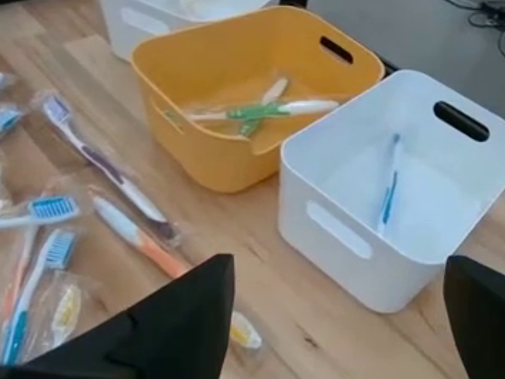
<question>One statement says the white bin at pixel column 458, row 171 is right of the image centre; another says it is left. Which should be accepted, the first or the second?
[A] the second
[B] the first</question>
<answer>[B] the first</answer>
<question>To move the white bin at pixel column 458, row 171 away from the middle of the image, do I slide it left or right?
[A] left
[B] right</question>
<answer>[B] right</answer>
